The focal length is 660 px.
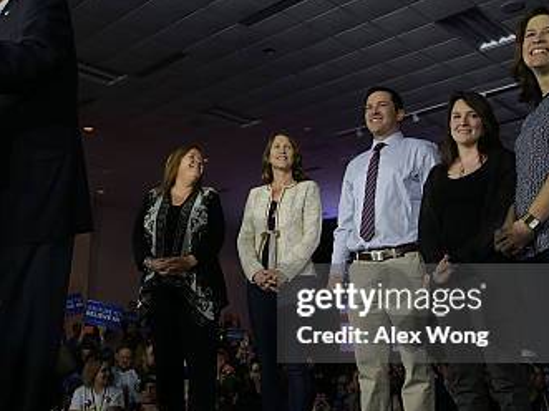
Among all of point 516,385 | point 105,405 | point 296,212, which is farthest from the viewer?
point 105,405

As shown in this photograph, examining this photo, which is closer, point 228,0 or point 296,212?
point 296,212

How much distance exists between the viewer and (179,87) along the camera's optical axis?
8.18 meters

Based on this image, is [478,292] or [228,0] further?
[228,0]

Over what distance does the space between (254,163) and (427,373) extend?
8891 mm

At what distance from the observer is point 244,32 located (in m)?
6.90

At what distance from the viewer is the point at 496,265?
78.2 inches

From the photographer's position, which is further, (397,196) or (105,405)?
(105,405)

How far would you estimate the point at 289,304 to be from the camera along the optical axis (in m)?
2.88

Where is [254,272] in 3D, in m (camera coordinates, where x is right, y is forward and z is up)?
(-0.09, 2.90, -0.29)

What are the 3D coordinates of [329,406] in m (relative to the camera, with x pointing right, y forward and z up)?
(0.44, 5.62, -1.68)

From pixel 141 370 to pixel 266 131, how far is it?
4.28 metres

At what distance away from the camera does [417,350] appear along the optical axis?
2.39 m

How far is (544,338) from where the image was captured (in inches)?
63.5

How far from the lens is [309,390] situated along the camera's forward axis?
2840 millimetres

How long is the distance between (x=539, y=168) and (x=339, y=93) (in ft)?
22.3

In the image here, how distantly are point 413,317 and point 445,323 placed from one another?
179mm

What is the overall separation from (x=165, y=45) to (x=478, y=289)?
573cm

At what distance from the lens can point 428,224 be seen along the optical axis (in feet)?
7.62

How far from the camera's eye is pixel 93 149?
10.4 metres

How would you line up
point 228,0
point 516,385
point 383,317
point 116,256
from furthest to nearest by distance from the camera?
point 116,256 → point 228,0 → point 383,317 → point 516,385

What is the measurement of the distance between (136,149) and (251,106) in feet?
8.18

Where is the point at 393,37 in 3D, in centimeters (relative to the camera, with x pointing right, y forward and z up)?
(123, 711, 176)
